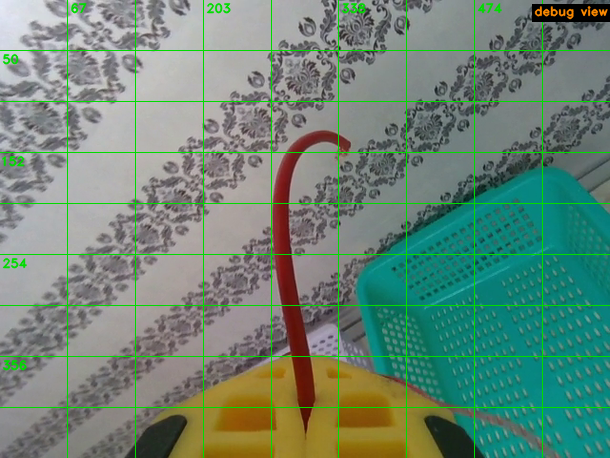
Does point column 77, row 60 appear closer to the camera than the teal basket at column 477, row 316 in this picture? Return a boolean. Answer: True
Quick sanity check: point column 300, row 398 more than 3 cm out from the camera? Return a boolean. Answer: True
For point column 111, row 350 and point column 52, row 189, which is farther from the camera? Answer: Point column 111, row 350
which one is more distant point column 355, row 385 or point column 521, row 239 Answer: Point column 521, row 239
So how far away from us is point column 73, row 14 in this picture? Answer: Around 26.7 cm
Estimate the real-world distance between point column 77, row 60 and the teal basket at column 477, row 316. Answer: Around 49.1 cm
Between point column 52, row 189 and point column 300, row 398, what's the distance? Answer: Around 37.9 cm
